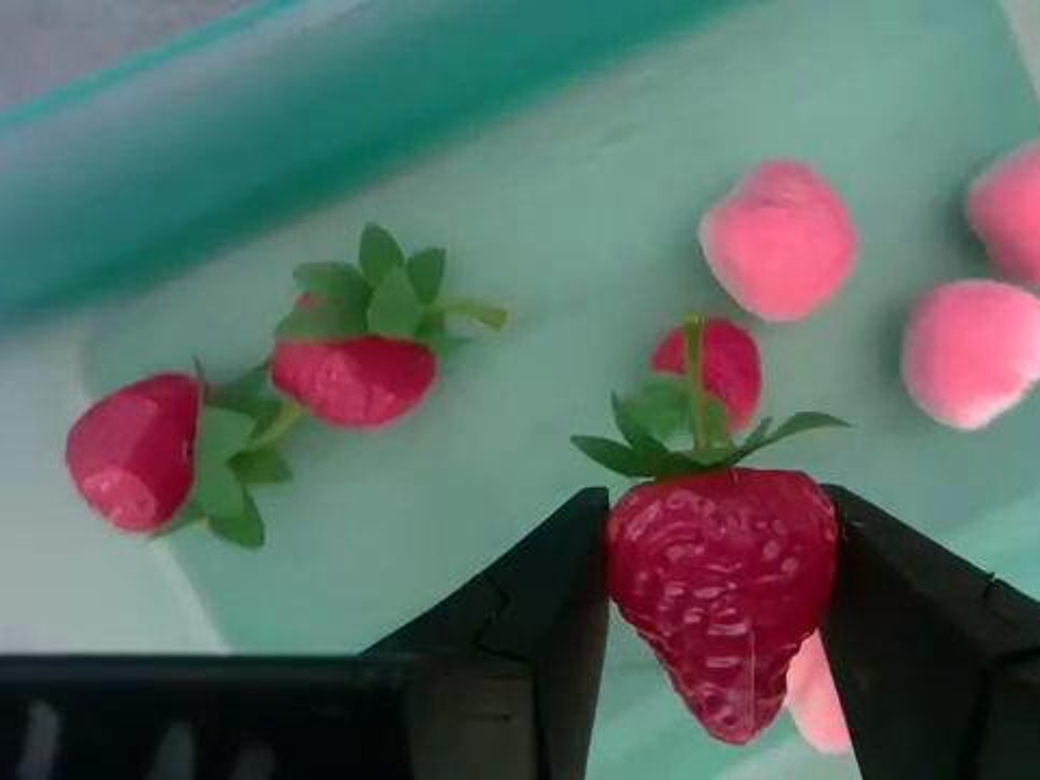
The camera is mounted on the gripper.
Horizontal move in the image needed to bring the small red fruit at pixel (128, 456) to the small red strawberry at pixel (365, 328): right.
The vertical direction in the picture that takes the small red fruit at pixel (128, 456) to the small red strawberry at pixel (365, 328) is up.
